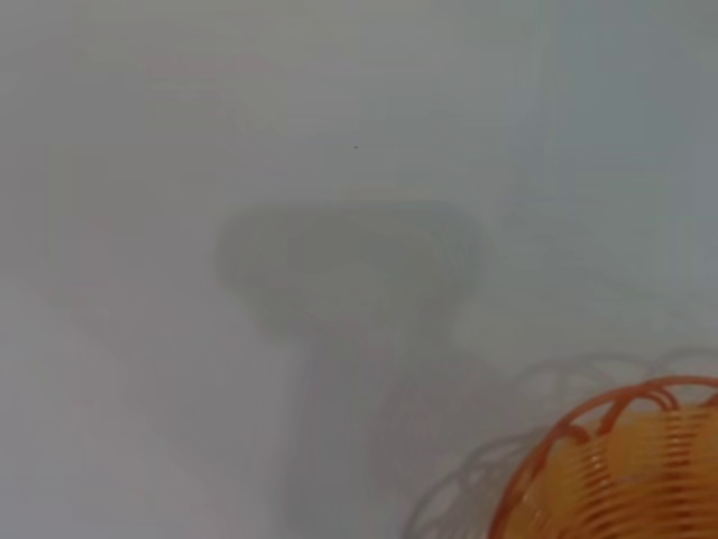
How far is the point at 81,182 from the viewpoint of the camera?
295 millimetres

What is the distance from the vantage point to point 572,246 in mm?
287

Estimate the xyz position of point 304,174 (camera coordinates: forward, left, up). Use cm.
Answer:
(29.9, 2.1, 4.3)

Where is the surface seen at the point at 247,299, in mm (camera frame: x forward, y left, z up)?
(273, 42, -11)

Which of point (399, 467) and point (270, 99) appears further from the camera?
point (270, 99)

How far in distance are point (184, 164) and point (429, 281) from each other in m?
0.12

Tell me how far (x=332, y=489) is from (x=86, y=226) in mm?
147

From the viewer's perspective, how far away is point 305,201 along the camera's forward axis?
0.29 meters

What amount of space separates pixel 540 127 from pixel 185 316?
0.586 ft

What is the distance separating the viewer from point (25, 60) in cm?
32.3

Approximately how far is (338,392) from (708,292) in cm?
15.5

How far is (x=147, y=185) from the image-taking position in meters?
0.29

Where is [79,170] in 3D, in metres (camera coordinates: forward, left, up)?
(0.298, 0.118, 0.044)

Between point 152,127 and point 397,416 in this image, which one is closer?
point 397,416

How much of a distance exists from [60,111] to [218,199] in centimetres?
8.7

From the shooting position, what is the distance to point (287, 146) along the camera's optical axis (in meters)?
0.31

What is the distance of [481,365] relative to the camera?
263 millimetres

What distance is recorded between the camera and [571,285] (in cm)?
27.9

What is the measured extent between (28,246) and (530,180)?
213 millimetres

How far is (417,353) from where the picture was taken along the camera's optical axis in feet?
0.87
